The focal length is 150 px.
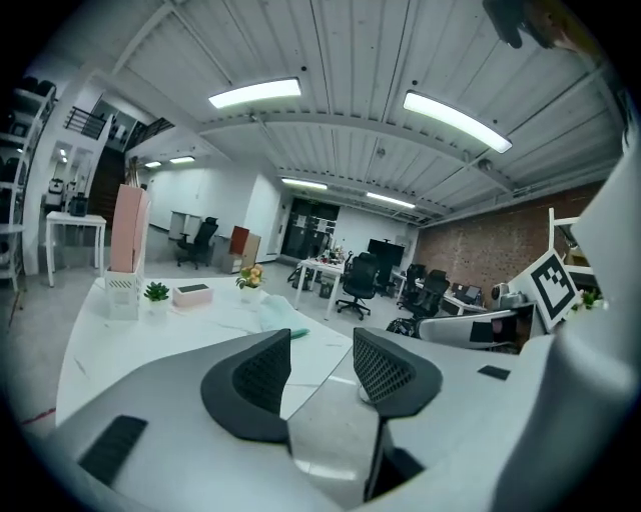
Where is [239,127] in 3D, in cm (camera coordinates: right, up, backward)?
(-138.2, 218.2, -191.9)

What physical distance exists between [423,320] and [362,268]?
2.65 meters

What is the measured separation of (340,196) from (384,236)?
1867mm

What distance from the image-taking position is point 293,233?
4840 mm

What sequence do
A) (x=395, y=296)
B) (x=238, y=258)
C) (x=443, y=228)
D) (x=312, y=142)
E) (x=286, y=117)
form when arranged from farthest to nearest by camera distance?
(x=395, y=296)
(x=443, y=228)
(x=238, y=258)
(x=312, y=142)
(x=286, y=117)

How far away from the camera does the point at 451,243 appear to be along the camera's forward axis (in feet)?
10.00

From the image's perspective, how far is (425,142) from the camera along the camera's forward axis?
1.52 m

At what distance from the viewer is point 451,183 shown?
7.513 ft

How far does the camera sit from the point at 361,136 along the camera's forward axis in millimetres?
2039

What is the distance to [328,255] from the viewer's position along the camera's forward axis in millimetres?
3113

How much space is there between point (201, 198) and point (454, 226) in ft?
21.60

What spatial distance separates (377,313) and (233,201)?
408.6cm

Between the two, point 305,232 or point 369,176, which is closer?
point 369,176

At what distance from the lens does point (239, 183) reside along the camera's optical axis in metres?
3.22

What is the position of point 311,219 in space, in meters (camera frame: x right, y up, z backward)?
(-0.300, 1.161, -4.765)

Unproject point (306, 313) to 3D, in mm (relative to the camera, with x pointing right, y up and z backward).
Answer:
(-216, -875, -2179)

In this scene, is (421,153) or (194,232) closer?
(421,153)

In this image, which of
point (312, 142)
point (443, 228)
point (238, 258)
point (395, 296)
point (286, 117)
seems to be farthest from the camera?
point (395, 296)

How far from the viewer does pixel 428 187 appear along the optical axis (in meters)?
2.81

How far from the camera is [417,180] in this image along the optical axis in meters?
2.73

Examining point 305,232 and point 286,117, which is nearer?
point 286,117

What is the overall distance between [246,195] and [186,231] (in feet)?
5.72

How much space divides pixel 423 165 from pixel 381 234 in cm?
257.1
